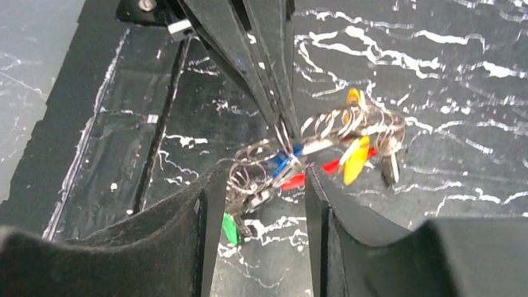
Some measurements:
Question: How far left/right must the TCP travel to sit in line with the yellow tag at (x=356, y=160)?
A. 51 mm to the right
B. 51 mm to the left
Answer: A. 51 mm to the right

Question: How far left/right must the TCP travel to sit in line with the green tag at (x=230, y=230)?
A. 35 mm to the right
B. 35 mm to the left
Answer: B. 35 mm to the left

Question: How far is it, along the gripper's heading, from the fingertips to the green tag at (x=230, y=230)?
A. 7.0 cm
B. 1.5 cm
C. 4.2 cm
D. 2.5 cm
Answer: C. 4.2 cm

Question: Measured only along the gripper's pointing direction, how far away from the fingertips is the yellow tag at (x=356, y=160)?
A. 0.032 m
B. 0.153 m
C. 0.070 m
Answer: A. 0.032 m

